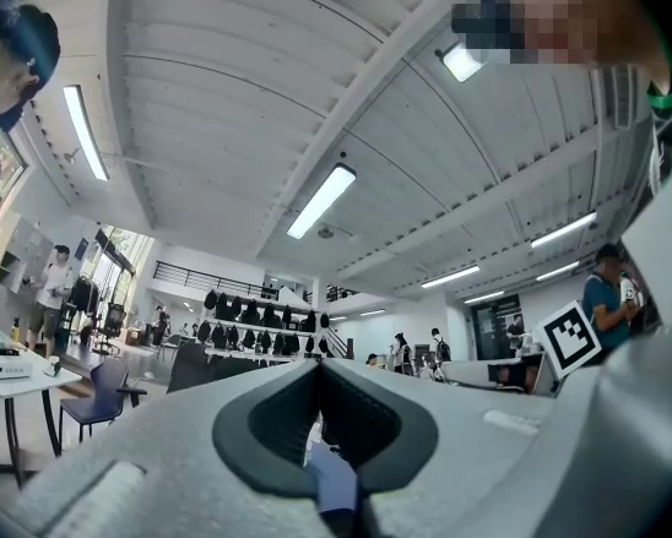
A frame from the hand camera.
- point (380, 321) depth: 613 centimeters.
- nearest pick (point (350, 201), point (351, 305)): Point (350, 201).
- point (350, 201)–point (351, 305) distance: 401 centimeters.
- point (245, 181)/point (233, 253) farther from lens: Point (233, 253).
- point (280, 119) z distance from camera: 130 centimeters.
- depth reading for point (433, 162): 169 centimeters.
